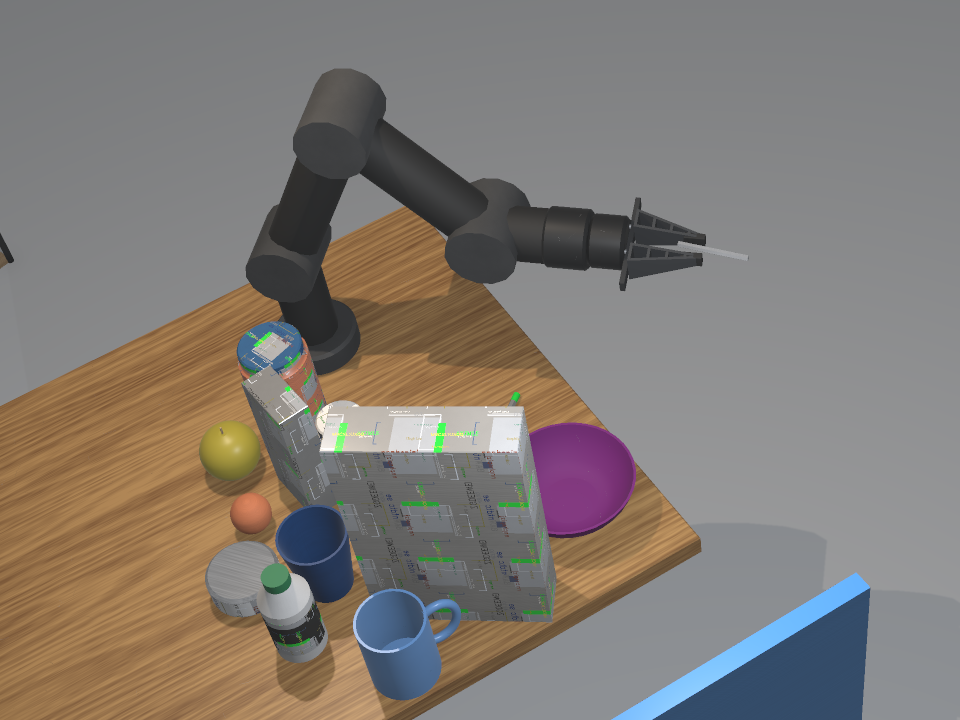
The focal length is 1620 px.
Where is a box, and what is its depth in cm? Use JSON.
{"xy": [289, 437], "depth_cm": 178.4}
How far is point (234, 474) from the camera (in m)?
1.914
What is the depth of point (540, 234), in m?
1.809
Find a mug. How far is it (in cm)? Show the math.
Location: (395, 629)
Edge pixels: (382, 693), (414, 595)
Apparent size = √((414 - 382)² + (693 - 595)²) = 103 px
Real size ≈ 11.1 cm
Distance = focal length · real size / apparent size = 1620 · 11.1 / 103 = 174.6 cm
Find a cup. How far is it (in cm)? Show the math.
Location: (314, 544)
Edge pixels: (300, 508), (333, 601)
Apparent size = √((333 - 300)² + (601 - 508)²) = 99 px
Real size ≈ 11.1 cm
Distance = focal length · real size / apparent size = 1620 · 11.1 / 99 = 181.6 cm
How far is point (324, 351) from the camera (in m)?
2.019
